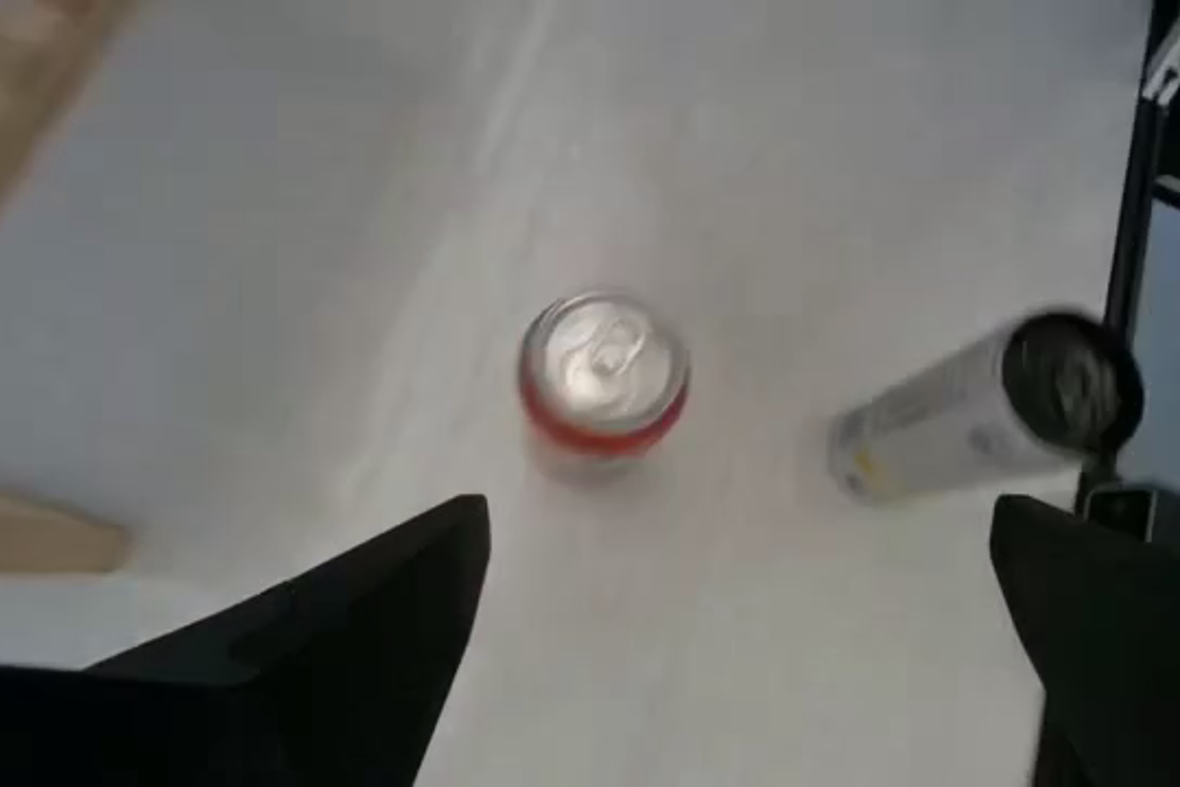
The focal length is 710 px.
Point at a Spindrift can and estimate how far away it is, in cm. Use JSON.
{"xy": [1023, 405], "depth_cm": 24.1}
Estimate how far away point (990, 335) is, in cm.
25.9
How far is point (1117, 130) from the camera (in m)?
0.482
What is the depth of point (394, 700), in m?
0.080
